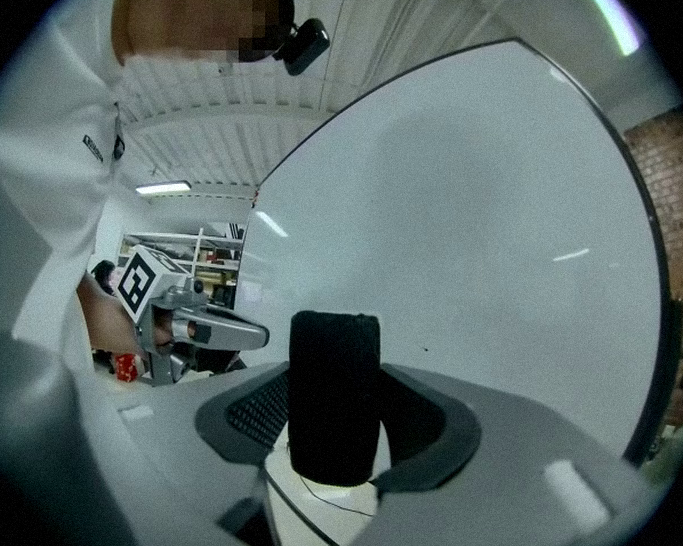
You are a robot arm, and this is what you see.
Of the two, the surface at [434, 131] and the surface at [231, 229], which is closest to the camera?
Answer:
surface at [434, 131]
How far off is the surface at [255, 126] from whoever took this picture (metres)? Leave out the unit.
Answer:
1.5
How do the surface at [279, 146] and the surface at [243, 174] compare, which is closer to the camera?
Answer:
surface at [279, 146]
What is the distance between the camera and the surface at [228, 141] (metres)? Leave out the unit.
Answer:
1.6
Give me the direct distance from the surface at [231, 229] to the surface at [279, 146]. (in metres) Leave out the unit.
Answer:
2.6
